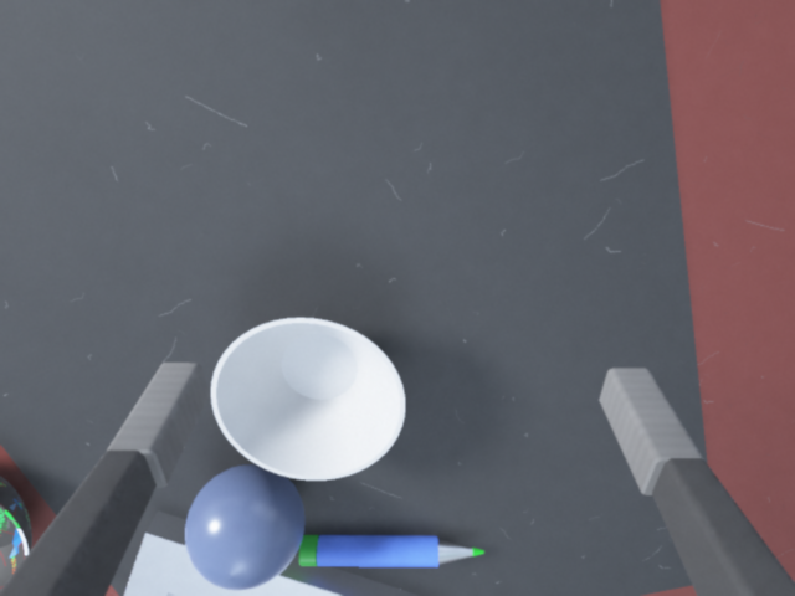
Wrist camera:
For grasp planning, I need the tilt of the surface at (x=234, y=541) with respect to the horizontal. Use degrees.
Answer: 35°
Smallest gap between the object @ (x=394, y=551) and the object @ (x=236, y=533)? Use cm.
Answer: 2 cm
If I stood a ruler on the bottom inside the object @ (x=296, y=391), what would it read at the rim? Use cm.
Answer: 4 cm
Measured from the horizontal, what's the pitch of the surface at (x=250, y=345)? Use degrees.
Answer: 57°
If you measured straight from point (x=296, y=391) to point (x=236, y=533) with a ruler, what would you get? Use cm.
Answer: 8 cm
